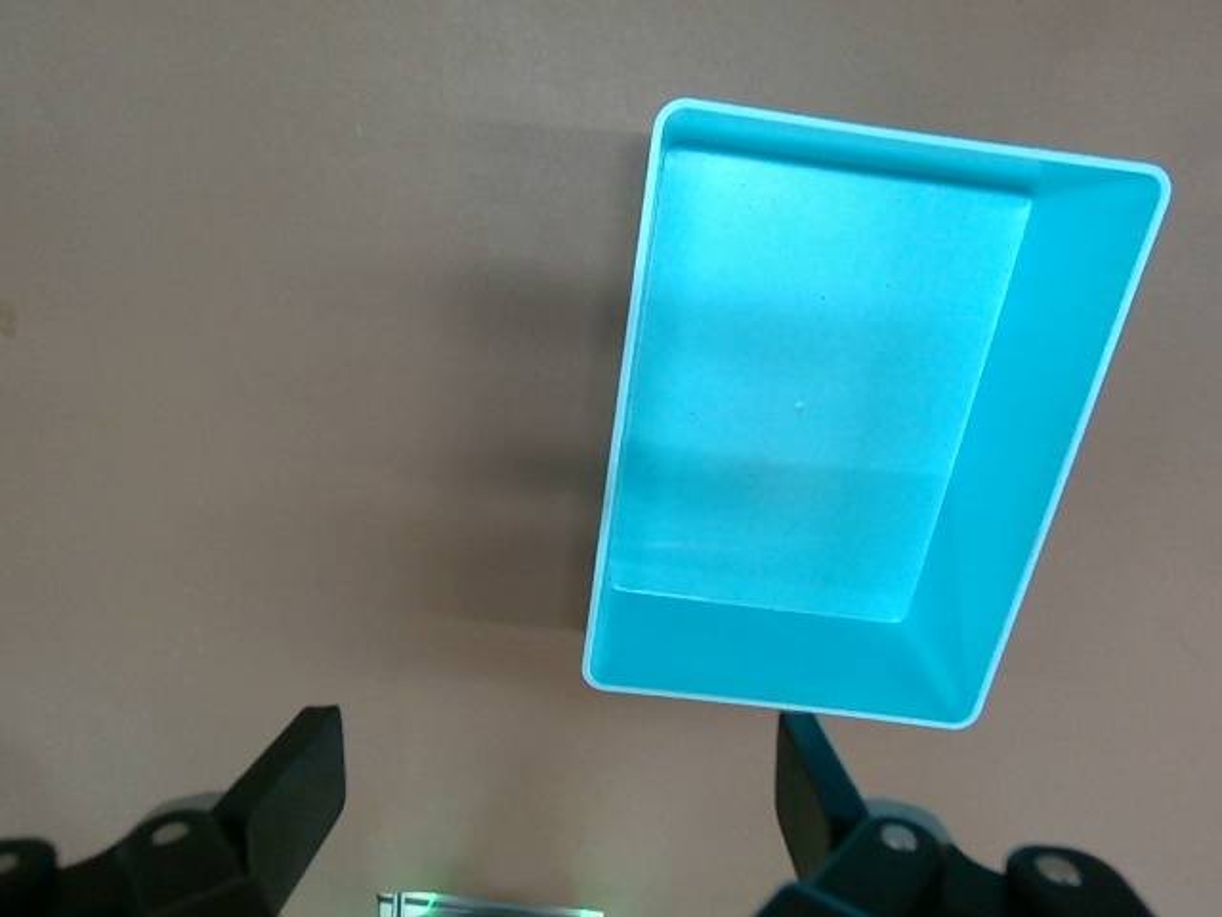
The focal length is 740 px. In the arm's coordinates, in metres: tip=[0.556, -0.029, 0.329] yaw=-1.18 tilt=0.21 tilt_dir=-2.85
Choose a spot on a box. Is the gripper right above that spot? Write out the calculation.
Box: pixel (1064, 459)
Where the gripper would land: (603, 390)
Gap right in the picture ≈ 0.242 m
Gap up in the picture ≈ -0.015 m
Picture right, in the arm's axes = (cos(yaw), sin(yaw)) = (cos(-1.18), sin(-1.18)) = (0.381, -0.925)
Picture up, in the arm's axes = (-sin(yaw), cos(yaw)) = (0.925, 0.381)
Move = gap right × picture right + gap up × picture up = 0.242 × (0.381, -0.925) + (-0.015) × (0.925, 0.381) = (0.078, -0.230) m
Target = tip + move = (0.556, -0.029) + (0.078, -0.230) = (0.634, -0.259) m
Distance to move = √(0.078² + (-0.230)²) = 0.243 m
Lined up (within 0.02 m)? 0.243 ≥ 0.02, so no
